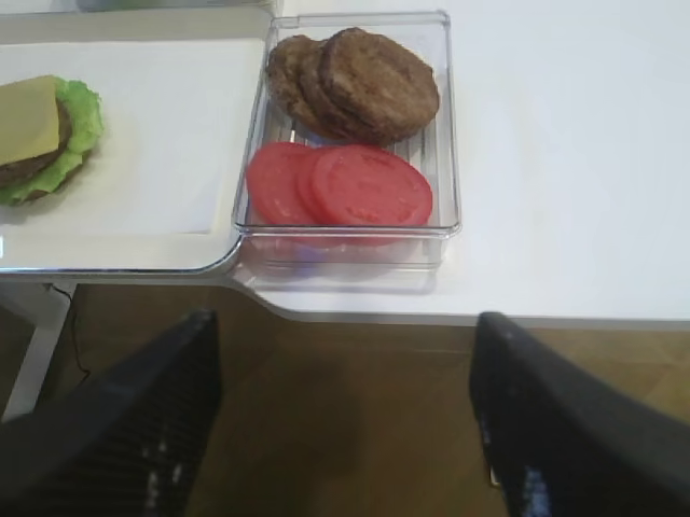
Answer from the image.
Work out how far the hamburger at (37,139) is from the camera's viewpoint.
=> 0.358 m.
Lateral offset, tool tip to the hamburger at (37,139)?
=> Left by 0.208 m.
